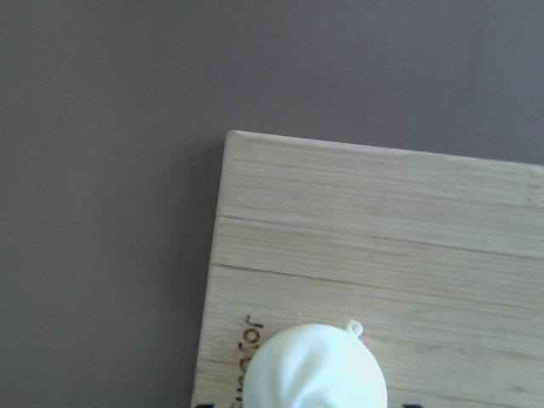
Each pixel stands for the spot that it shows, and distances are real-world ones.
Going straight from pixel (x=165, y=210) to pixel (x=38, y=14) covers 12.4 cm.
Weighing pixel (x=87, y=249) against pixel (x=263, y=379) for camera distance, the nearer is pixel (x=263, y=379).
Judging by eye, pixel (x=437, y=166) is 17.9 cm from the camera.
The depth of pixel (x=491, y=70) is 19.3 cm.
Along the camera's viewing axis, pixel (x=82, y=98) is 20.5 cm out.
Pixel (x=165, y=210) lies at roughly 20.2 cm from the camera.
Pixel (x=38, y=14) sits 20.6 cm from the camera.
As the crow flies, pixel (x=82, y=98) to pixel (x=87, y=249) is 7.9 cm.
